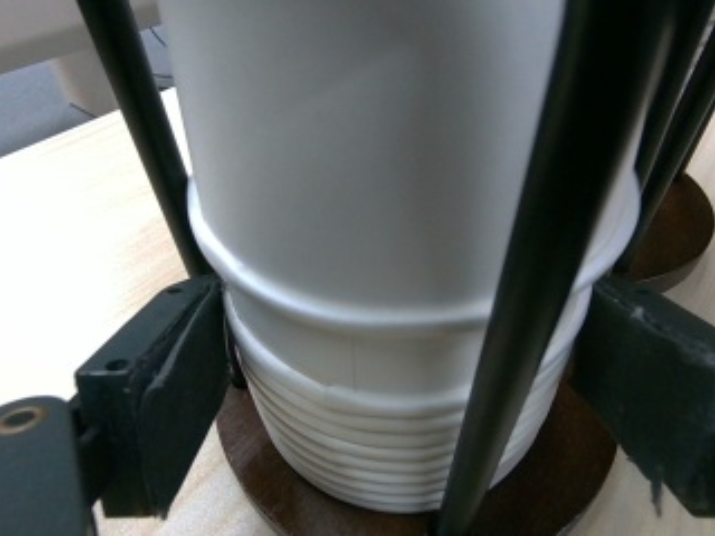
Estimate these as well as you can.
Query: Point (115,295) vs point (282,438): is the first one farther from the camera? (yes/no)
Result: Yes.
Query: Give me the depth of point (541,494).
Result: 10.6 centimetres.
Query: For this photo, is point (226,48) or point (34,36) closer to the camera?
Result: Point (226,48).
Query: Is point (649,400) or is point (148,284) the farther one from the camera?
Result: Point (148,284).
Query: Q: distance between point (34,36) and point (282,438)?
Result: 141.7 centimetres.
